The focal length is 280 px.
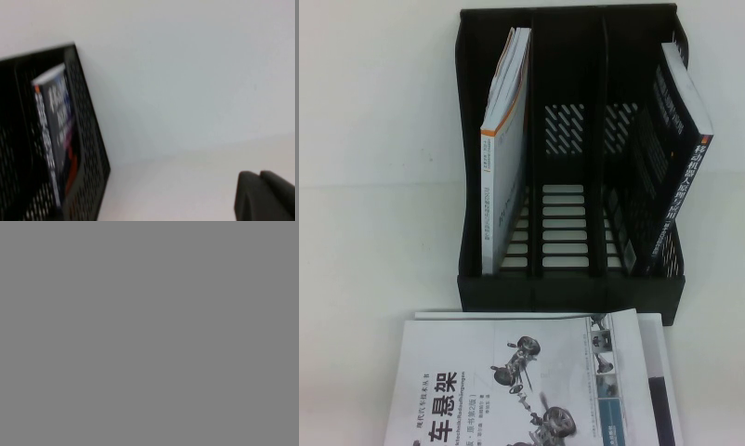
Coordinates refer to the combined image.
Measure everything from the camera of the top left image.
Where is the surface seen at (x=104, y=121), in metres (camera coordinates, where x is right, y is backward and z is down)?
(-0.091, -0.603, 0.011)

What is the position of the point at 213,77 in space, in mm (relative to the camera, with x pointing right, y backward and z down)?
(138, -574, -81)

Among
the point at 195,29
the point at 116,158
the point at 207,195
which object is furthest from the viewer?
the point at 116,158

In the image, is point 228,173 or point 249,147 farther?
point 249,147

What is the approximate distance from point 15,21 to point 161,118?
342mm

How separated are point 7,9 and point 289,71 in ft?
1.846

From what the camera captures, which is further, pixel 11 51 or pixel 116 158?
pixel 116 158

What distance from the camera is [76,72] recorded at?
20.37 inches

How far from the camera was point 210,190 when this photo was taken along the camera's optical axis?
0.489 metres

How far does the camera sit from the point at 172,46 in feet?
1.814

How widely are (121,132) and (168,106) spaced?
0.390 ft

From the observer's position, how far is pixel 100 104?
1.935ft

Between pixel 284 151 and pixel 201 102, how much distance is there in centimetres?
18.6

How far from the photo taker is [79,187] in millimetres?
424

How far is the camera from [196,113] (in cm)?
59.9

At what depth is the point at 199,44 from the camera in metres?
0.552

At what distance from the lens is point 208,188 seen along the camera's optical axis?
0.493m
